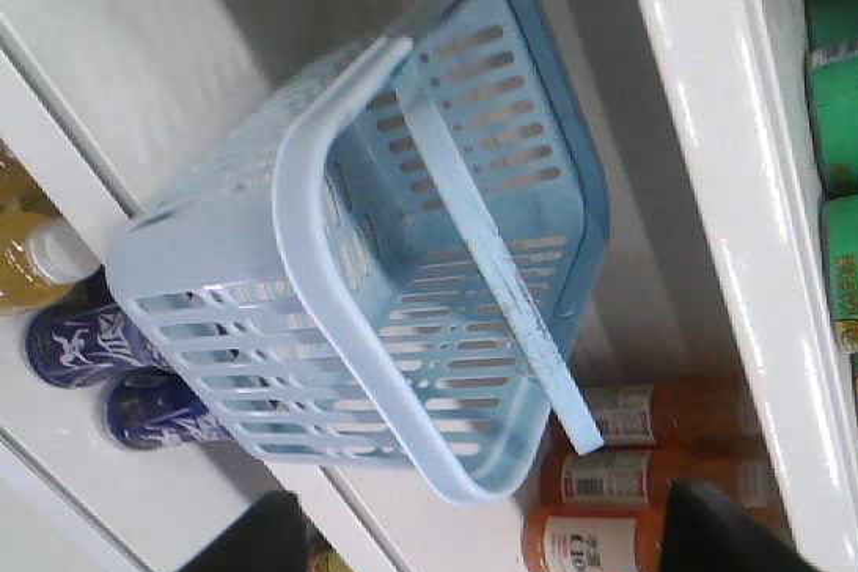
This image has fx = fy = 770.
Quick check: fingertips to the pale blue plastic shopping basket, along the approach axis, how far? About 16.9in.
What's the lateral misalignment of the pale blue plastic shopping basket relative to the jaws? 2.6in to the left, roughly.
